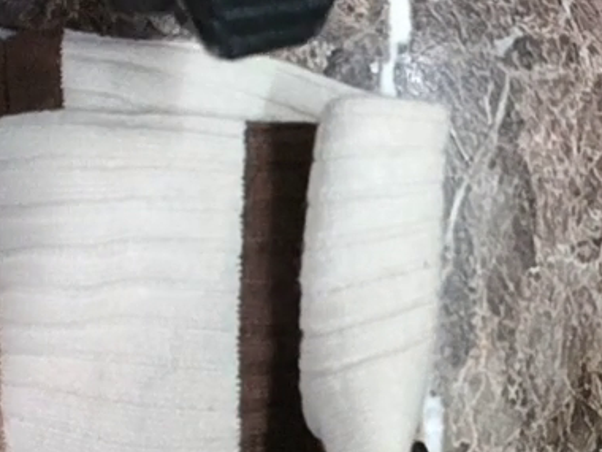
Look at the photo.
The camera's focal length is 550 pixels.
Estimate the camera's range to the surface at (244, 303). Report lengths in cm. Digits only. 9.4
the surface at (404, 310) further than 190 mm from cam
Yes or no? no
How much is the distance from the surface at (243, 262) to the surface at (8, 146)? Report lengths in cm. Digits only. 4.4
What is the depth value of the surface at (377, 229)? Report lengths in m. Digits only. 0.085
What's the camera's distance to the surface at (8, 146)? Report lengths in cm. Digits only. 7.8
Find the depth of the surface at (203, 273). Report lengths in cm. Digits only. 9.2
